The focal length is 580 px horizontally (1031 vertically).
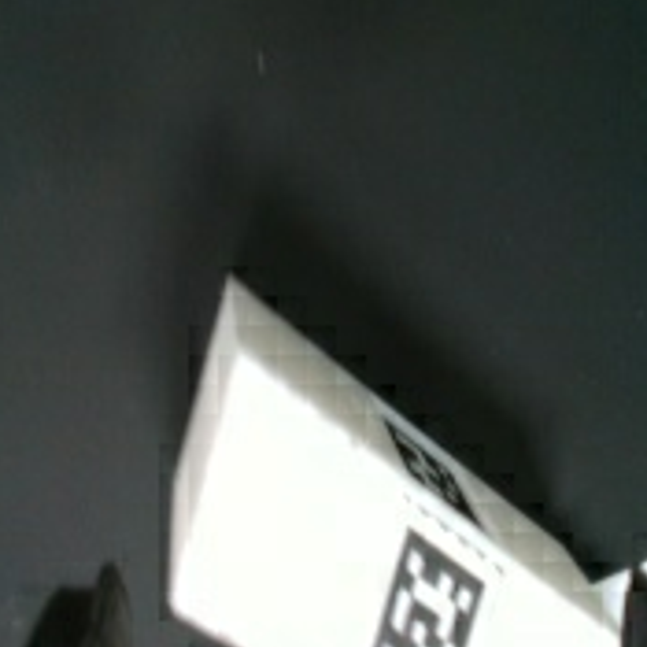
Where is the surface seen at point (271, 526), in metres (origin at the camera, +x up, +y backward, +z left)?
(-0.021, -0.110, 0.010)

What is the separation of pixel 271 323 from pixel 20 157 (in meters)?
0.054

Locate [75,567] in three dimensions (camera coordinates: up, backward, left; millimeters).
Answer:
(-31, -135, 56)

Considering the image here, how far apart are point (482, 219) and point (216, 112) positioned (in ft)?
0.213

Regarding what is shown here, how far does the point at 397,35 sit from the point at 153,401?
0.072 m

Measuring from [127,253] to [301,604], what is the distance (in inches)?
2.20

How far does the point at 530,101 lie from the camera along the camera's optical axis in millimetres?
140

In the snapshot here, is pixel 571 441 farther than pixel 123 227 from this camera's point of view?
Yes

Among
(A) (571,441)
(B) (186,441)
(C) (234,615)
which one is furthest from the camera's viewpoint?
(A) (571,441)

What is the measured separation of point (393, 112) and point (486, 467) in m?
0.059

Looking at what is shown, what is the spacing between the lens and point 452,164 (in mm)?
138

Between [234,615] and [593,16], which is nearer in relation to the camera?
[234,615]

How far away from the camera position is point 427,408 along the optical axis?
0.481ft

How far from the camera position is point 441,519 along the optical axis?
4.67 inches

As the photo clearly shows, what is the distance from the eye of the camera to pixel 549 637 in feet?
0.421

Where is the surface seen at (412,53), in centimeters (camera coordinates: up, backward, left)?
(3.5, -13.2, -2.0)

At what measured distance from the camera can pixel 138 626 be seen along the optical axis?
140 mm

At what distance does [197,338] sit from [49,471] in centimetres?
3.6

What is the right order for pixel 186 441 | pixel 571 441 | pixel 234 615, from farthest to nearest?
1. pixel 571 441
2. pixel 186 441
3. pixel 234 615

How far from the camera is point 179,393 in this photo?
134mm

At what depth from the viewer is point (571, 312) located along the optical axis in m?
0.151

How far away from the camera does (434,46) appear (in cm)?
13.3
